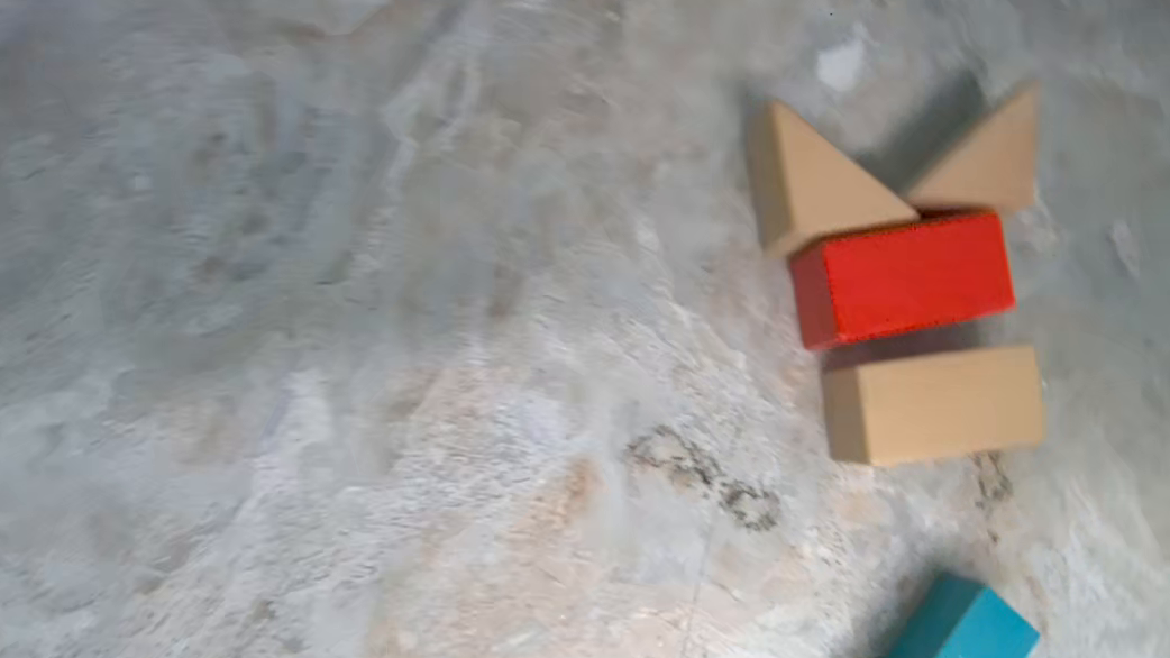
Prompt: If only the left half of the picture were blacked out, would the red bar at pixel (x=904, y=279) be mostly blacked out too?
Response: no

Prompt: Would the red bar at pixel (x=904, y=279) have to move leftward in the picture to reach its centre?
Response: yes

